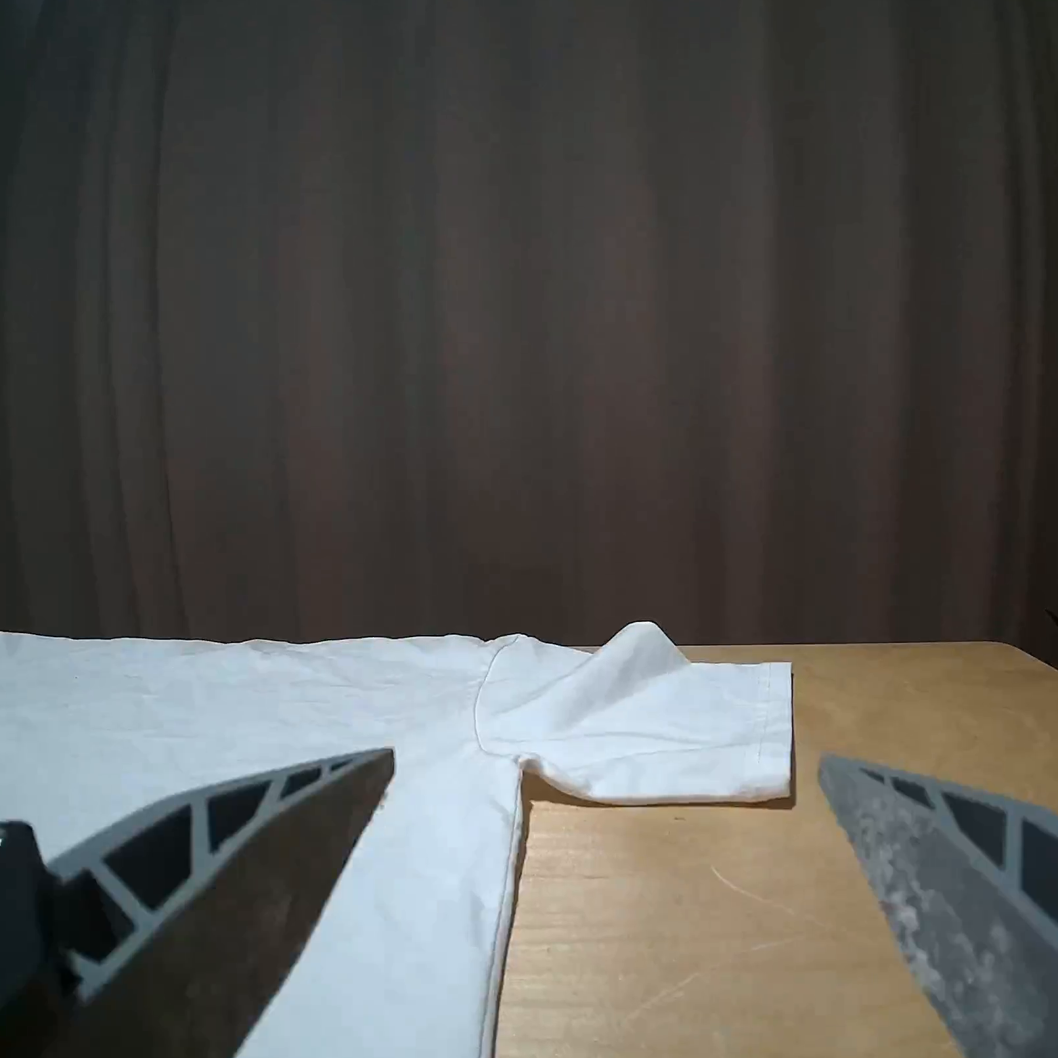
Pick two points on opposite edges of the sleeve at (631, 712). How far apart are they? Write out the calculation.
Real size ≈ 17.6 cm
Opposite edges: (474, 715), (790, 710)
Size in the image = √((790 − 474)² + (715 − 710)²) = 316 px
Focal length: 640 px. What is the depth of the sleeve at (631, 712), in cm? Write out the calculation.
Distance from the camera = focal length × real size / size in the image = 640 × 17.6 / 316 = 35.6 cm
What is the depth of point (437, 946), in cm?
18.8
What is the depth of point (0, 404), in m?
0.974
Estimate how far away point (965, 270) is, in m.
0.922
